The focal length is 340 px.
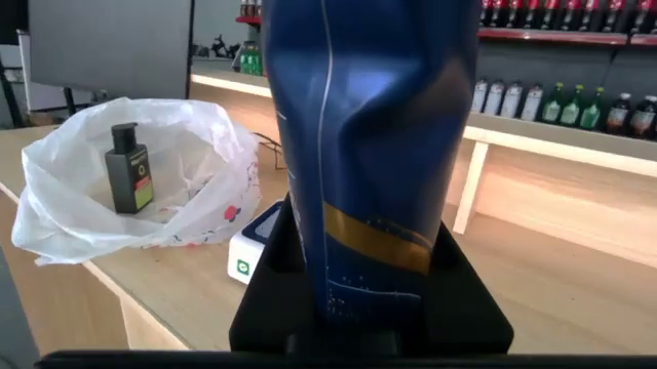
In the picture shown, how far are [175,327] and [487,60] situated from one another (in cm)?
199.3

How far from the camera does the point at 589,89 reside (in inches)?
63.10

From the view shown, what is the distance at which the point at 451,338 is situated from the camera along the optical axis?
0.214 ft

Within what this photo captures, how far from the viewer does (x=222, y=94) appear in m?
0.94

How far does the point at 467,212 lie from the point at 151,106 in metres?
0.53

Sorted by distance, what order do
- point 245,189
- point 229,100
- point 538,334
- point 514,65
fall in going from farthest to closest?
point 514,65, point 229,100, point 245,189, point 538,334

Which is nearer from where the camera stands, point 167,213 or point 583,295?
point 583,295

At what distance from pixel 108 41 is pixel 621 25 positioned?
1.91 metres

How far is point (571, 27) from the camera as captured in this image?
1.51 meters

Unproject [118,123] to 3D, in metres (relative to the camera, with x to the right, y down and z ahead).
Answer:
(-0.330, -0.100, 0.527)

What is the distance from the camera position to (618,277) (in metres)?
0.49

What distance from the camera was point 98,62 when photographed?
2.914 ft

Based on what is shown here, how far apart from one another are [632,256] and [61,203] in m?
0.78

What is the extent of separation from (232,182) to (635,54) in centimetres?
187.9

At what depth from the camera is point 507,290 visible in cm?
44.7

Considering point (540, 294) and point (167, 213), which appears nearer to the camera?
point (540, 294)

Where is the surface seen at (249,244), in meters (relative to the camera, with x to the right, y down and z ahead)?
(-0.089, 0.067, 0.387)

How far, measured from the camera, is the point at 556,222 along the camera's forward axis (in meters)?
0.52

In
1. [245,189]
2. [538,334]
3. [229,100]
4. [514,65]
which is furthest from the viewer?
[514,65]

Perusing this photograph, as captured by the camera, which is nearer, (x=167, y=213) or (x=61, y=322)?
(x=167, y=213)

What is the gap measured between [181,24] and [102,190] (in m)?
0.47

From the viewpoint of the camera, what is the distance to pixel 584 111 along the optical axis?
1595 millimetres

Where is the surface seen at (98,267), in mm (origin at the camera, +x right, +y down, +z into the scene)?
(-294, 103, 428)
